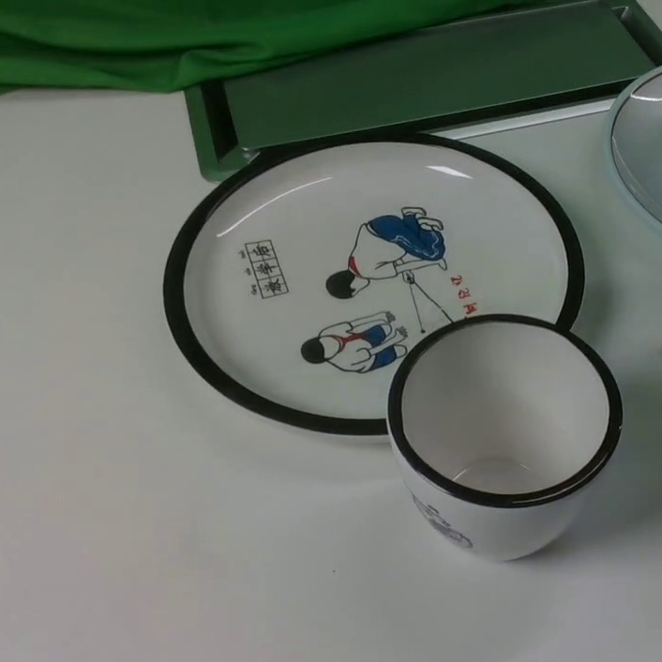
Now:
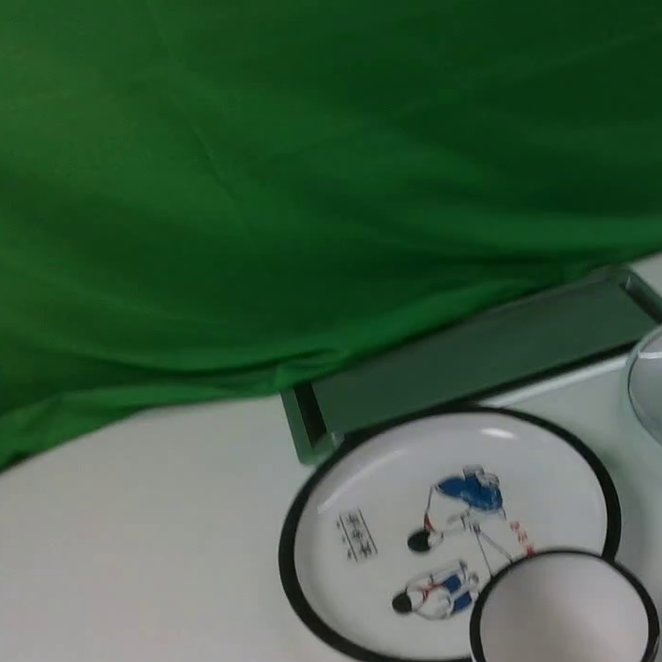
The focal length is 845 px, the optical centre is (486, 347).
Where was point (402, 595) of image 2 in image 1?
[314, 342]
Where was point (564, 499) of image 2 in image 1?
[519, 256]
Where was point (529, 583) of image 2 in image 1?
[468, 349]
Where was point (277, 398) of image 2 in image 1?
[179, 97]
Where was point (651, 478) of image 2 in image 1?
[622, 244]
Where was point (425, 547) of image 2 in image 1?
[346, 291]
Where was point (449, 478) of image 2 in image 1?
[383, 217]
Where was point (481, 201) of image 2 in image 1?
out of view
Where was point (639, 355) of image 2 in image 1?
[630, 97]
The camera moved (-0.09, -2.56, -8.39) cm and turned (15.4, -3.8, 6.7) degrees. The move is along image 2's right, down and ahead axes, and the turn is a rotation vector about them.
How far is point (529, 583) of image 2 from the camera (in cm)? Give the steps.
Match in image 1: (468, 349)
Lens distortion: small
Corrected for the turn = (468, 349) rotated by (-15.4, 3.8, -6.7) degrees = (539, 580)
Shift in x = 539 - 529 = 10 px
Pixels from centre = 539 - 486 = 53 px
Depth = (focal length × move right - pixels from centre × move ahead) / shift = (845 × (-0.09) - 53 × (-8.39)) / 10 = (-76.05 - (-444.67)) / 10 = 368.62 / 10 = 36.9 cm
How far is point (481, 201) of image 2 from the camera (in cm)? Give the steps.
Match in image 1: out of view, so can't triangulate
Depth ≈ 62.0 cm
